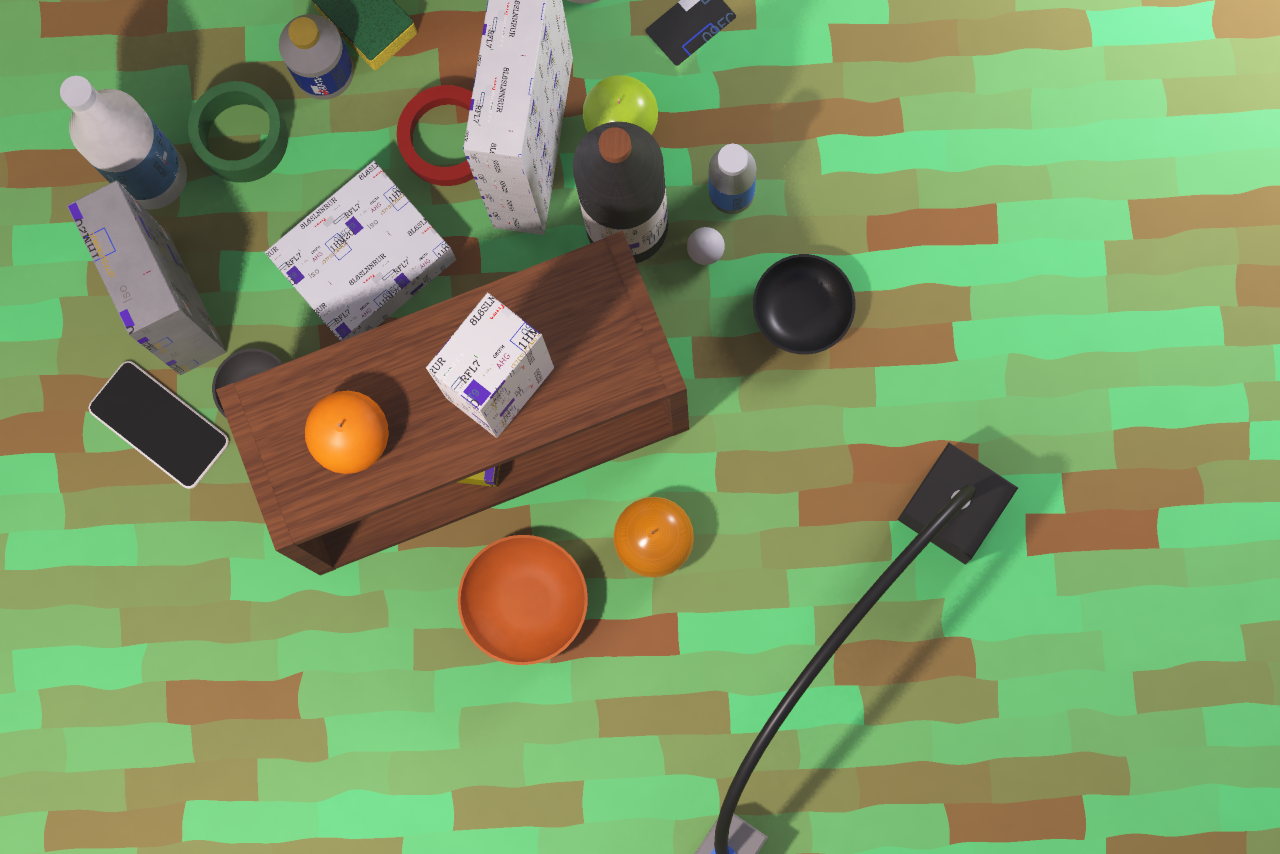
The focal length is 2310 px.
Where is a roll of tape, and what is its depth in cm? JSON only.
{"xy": [222, 102], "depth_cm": 247.2}
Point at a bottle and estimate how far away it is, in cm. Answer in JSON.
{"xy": [316, 56], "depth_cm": 239.0}
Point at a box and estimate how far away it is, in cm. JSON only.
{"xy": [519, 110], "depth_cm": 216.7}
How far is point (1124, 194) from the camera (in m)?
2.449
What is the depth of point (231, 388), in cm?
219.1
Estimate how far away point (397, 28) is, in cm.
246.0
